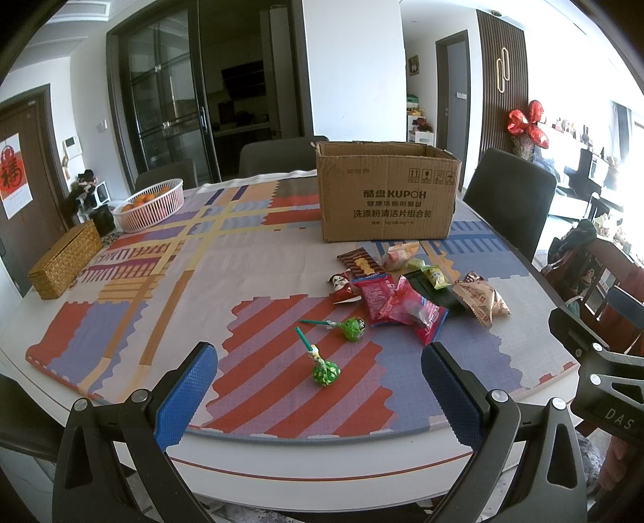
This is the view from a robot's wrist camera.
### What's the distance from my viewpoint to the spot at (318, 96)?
1213 mm.

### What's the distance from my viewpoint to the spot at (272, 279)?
358 mm.

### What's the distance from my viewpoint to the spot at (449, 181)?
336 mm.

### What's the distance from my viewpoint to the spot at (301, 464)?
163 mm.

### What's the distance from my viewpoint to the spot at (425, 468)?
146 mm.

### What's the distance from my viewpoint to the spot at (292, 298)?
325 mm.

